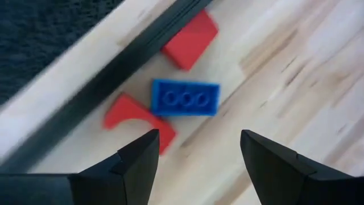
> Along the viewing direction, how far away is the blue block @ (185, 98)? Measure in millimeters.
~176 mm
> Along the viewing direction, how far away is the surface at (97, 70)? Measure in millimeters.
~145 mm
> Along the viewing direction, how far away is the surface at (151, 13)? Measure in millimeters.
~150 mm
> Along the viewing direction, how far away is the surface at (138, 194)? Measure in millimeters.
~71 mm
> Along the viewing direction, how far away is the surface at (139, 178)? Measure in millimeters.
~71 mm
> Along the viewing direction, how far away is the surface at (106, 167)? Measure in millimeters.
~61 mm
